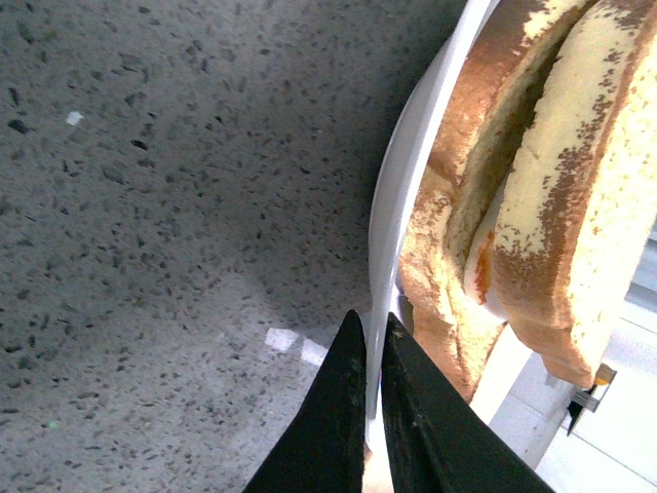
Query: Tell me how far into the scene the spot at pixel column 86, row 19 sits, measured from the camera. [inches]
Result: around 2.8 inches
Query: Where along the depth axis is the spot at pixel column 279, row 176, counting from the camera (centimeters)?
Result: around 11.1 centimeters
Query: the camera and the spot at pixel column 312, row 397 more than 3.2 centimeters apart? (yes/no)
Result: yes
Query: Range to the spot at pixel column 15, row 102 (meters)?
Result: around 0.069 meters
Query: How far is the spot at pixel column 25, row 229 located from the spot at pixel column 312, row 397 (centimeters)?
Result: around 6.2 centimeters
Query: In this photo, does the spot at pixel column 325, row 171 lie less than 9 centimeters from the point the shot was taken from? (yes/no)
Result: no
